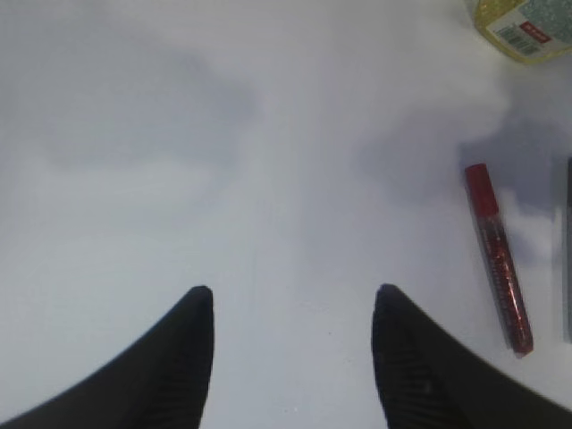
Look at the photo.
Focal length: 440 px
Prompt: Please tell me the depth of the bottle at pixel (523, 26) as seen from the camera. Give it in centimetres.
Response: Depth: 25.6 centimetres.

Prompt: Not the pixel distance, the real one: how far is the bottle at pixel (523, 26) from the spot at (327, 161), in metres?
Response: About 0.136 metres, straight-line.

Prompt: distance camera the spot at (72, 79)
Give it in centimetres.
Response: Depth: 26.2 centimetres.

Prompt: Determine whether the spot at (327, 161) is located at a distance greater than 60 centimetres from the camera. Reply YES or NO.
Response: NO.

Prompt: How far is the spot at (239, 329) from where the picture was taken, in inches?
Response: That's 10.9 inches.

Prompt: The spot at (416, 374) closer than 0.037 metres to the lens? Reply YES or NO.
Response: NO.

